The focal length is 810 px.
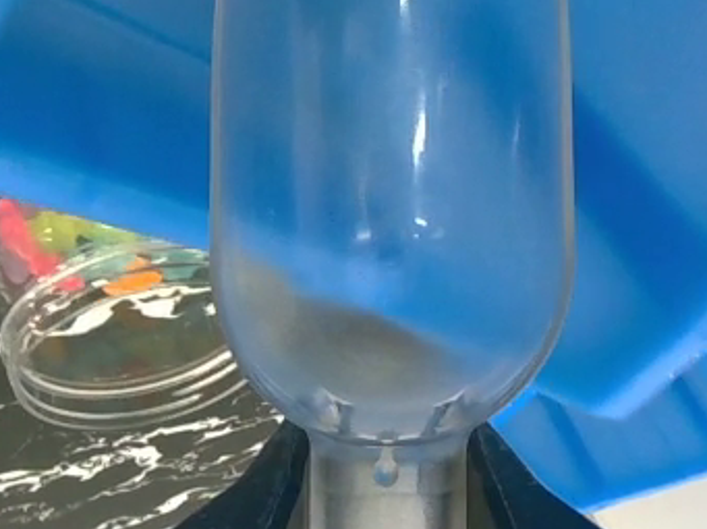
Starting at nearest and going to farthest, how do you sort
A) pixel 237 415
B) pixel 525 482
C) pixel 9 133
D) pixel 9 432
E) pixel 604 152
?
pixel 525 482
pixel 9 133
pixel 604 152
pixel 9 432
pixel 237 415

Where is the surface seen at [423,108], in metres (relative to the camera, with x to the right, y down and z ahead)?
(0.010, -0.021, 0.112)

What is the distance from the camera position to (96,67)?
0.156 m

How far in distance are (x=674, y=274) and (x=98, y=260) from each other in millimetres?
202

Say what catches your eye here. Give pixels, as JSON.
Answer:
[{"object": "small clear jar", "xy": [125, 341]}, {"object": "clear plastic scoop", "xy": [388, 117]}]

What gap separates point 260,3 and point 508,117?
0.039 m

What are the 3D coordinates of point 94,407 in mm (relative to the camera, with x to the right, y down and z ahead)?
(-122, 68, 388)

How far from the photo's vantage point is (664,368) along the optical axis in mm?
155

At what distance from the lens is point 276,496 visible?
0.091 metres

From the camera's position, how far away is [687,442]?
52.9cm

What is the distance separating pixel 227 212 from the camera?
0.393 ft

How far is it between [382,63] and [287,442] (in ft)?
0.175

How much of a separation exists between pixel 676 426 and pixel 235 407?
29.8cm

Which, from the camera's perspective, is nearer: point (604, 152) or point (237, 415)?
point (604, 152)

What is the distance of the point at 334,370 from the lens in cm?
11.4

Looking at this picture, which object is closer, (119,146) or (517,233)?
(517,233)

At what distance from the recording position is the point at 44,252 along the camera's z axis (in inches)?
10.72

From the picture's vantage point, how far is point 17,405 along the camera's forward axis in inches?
14.18
